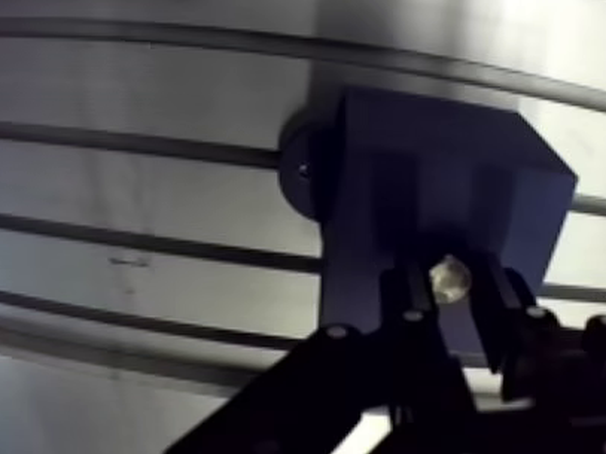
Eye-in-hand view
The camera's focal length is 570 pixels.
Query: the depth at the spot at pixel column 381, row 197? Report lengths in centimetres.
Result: approximately 17.3cm
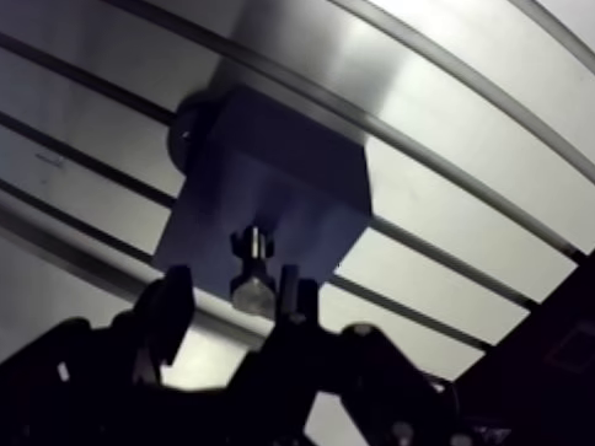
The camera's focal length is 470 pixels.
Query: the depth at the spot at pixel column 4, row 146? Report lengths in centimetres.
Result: approximately 26.0cm
